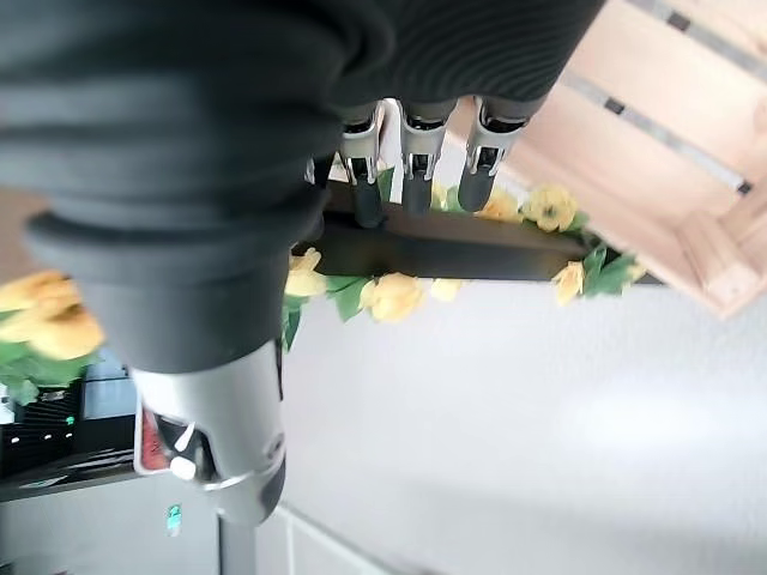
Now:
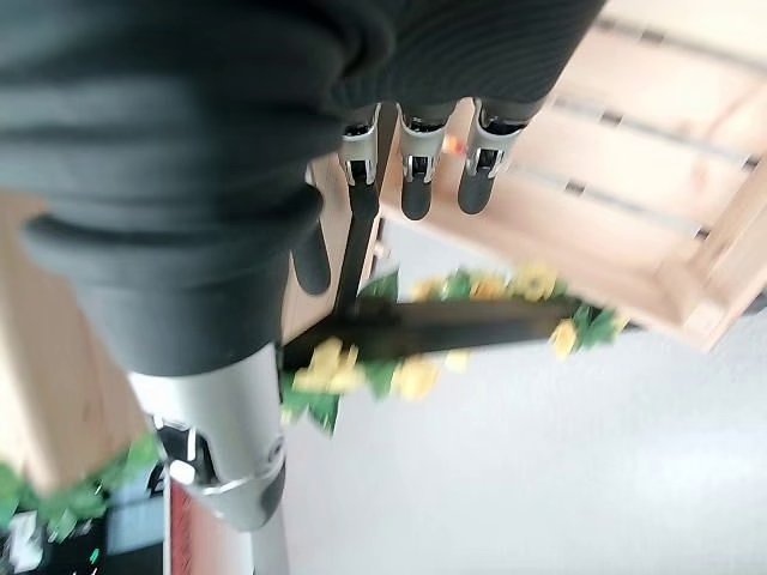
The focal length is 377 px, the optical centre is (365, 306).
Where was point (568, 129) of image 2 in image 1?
[626, 28]
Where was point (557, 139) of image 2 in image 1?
[610, 39]
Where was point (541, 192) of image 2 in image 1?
[574, 107]
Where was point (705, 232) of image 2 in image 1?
[747, 187]
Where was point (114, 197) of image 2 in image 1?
on the gripper
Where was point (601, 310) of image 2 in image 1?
[619, 255]
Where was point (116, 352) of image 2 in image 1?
on the gripper
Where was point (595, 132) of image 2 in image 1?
[657, 36]
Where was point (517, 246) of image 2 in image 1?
[533, 170]
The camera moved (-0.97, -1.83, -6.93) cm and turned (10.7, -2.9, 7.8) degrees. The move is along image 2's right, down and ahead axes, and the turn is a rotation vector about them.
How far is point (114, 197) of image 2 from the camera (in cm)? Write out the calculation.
Match in image 1: it moves with the camera, so can't triangulate
Depth by eye ~ 5.7 cm
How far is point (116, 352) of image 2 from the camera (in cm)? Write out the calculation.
Match in image 1: it moves with the camera, so can't triangulate
Depth by eye ~ 8.2 cm
